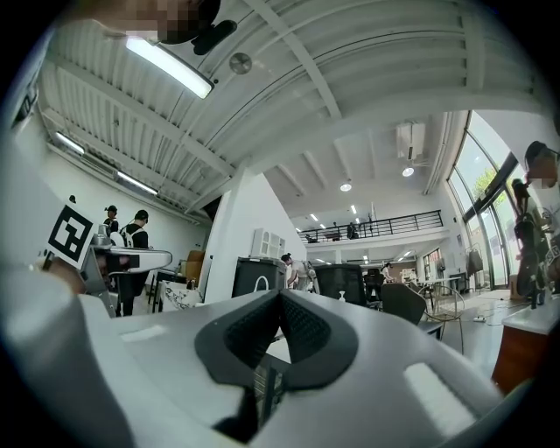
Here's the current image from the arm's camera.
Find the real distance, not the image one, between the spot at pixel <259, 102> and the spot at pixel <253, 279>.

about 2082 mm

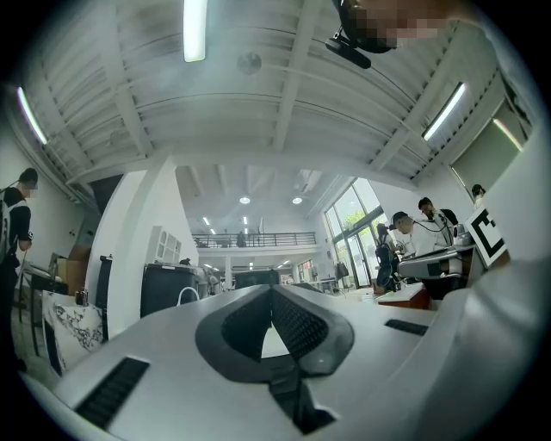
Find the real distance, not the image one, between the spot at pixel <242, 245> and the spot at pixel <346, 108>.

about 6515 mm

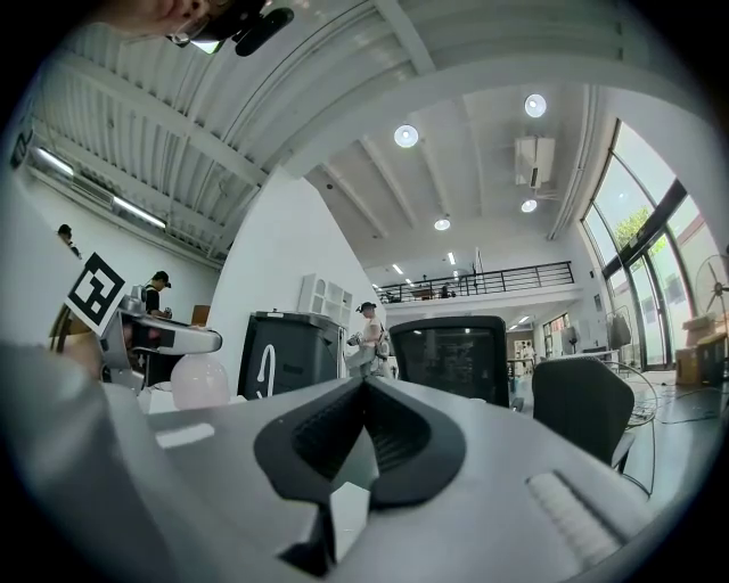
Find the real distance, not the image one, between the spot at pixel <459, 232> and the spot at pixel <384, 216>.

about 2890 mm

